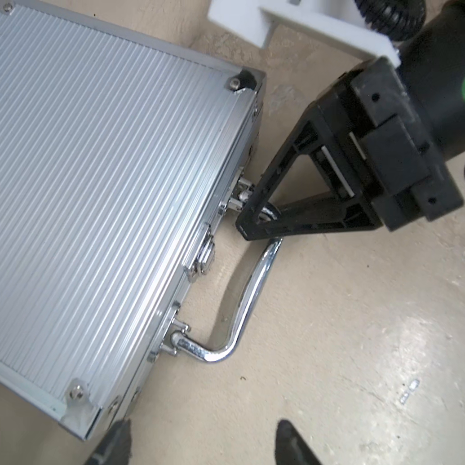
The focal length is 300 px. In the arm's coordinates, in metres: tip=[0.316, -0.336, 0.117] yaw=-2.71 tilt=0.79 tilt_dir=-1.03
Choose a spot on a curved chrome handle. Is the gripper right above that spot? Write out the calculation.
Curved chrome handle: pixel (182, 343)
Going straight down, the gripper lands at: (221, 399)
Offset right in the image ≈ -0.023 m
Offset up in the image ≈ 0.031 m
Image right, in the arm's axes = (cos(yaw), sin(yaw)) = (cos(-2.71), sin(-2.71)) = (-0.908, -0.418)
Image up, in the arm's axes = (-sin(yaw), cos(yaw)) = (0.418, -0.908)
Move = offset right × image right + offset up × image up = -0.023 × (-0.908, -0.418) + 0.031 × (0.418, -0.908) = (0.034, -0.019) m
New position = tip + move = (0.316, -0.336) + (0.034, -0.019) = (0.350, -0.355) m
Length of the move = √(0.034² + (-0.019)²) = 0.039 m
Lined up (within 0.02 m)? 0.039 ≥ 0.02, so no
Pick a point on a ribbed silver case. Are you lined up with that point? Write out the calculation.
Ribbed silver case: pixel (29, 214)
Going straight down, the gripper lands at: (221, 399)
Offset right in the image ≈ -0.100 m
Offset up in the image ≈ 0.094 m
Image right, in the arm's axes = (cos(yaw), sin(yaw)) = (cos(-2.71), sin(-2.71)) = (-0.908, -0.418)
Image up, in the arm's axes = (-sin(yaw), cos(yaw)) = (0.418, -0.908)
Move = offset right × image right + offset up × image up = -0.100 × (-0.908, -0.418) + 0.094 × (0.418, -0.908) = (0.130, -0.044) m
New position = tip + move = (0.316, -0.336) + (0.130, -0.044) = (0.446, -0.380) m
Length of the move = √(0.130² + (-0.044)²) = 0.137 m
Lined up (within 0.02 m)? 0.137 ≥ 0.02, so no
